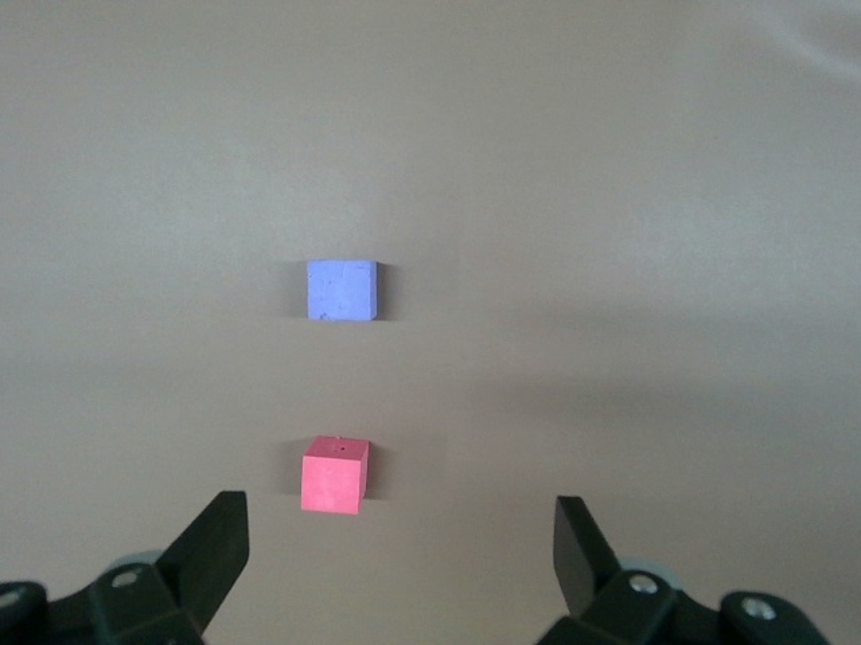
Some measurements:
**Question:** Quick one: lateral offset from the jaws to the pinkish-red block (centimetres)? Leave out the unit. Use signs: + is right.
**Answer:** -9.1

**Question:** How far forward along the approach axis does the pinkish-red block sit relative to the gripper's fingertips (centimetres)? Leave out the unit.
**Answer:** 36.2

